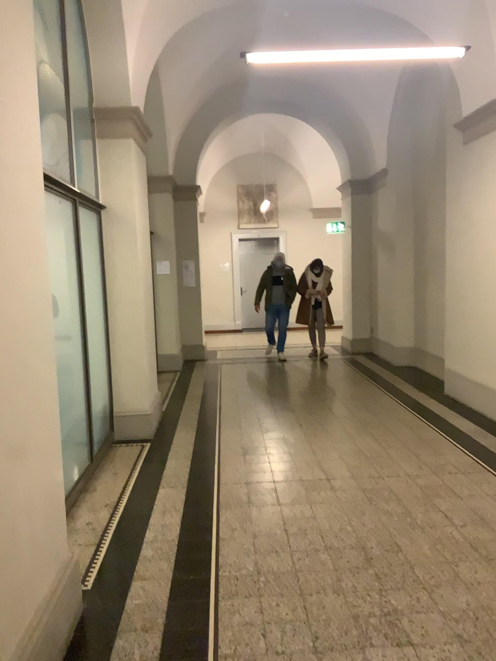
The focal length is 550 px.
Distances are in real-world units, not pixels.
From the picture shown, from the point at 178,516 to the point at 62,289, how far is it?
1713 mm

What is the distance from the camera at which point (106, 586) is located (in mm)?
2754

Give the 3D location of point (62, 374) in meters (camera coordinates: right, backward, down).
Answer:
(-1.29, -3.84, 0.36)

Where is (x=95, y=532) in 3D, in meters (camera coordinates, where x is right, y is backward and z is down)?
(-0.91, -3.32, 1.26)

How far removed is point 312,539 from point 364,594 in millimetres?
564

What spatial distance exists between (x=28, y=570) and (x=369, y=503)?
2282mm

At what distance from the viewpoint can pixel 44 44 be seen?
3.59 meters

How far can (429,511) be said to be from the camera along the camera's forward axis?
11.4 feet

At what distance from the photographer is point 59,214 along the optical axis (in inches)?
149

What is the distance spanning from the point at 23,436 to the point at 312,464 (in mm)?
2747

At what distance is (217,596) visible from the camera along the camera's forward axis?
2656 millimetres

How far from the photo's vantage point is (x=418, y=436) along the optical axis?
486 cm

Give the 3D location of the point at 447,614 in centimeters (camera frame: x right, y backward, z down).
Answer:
(89, -245, 130)

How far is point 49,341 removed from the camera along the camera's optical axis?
2137mm

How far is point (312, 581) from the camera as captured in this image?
276 centimetres

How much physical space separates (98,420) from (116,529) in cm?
162

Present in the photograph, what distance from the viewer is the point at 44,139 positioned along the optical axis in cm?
378
